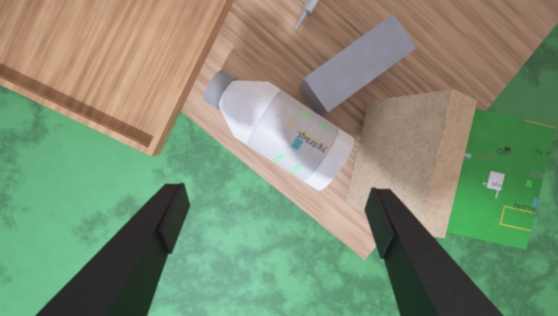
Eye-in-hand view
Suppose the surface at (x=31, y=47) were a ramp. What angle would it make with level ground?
0 degrees.
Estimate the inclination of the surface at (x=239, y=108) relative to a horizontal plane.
34 degrees.
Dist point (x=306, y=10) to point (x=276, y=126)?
12.5 cm.
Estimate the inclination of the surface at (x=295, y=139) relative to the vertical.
83 degrees.
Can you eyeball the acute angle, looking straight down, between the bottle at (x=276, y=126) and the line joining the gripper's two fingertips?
31 degrees.
